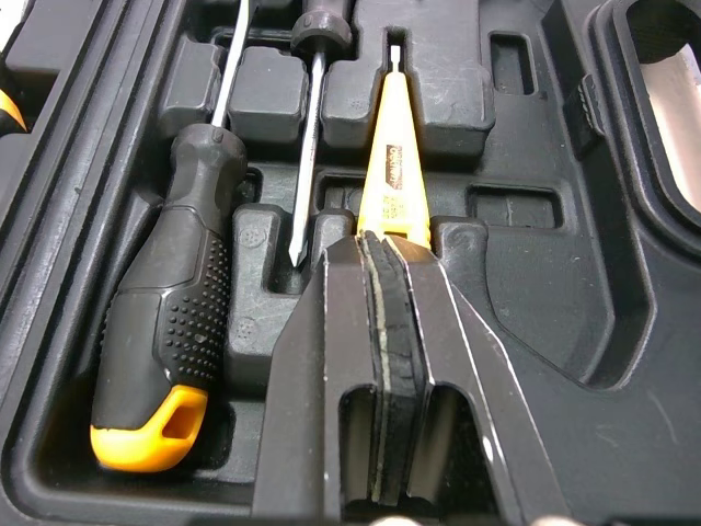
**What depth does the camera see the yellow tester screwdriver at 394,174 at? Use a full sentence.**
The yellow tester screwdriver at 394,174 has a depth from the camera of 10.8 cm.

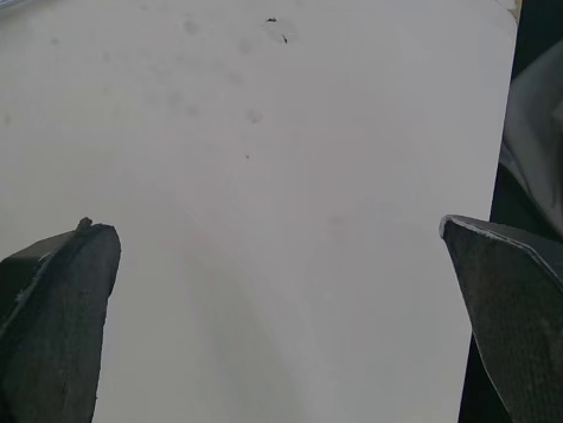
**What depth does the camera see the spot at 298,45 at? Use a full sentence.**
The spot at 298,45 has a depth from the camera of 21.4 cm.

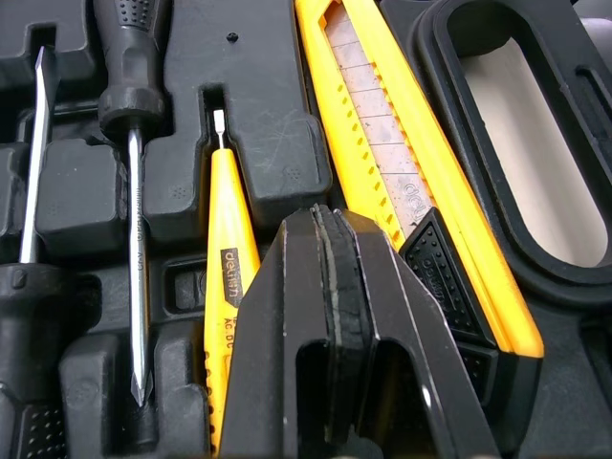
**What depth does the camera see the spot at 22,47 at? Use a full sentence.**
The spot at 22,47 has a depth from the camera of 11.3 cm.

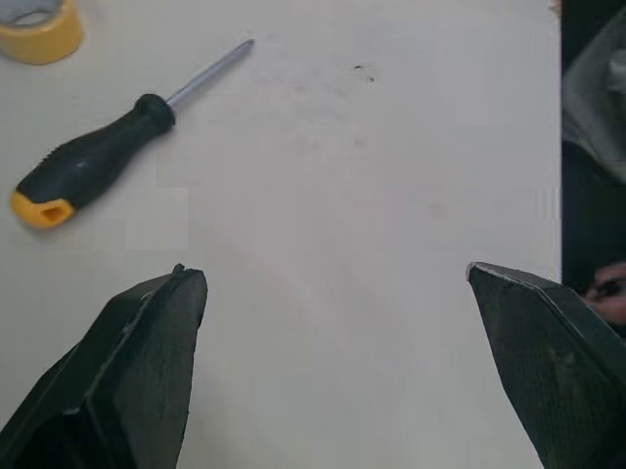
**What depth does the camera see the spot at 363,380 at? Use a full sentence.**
The spot at 363,380 has a depth from the camera of 15.1 cm.

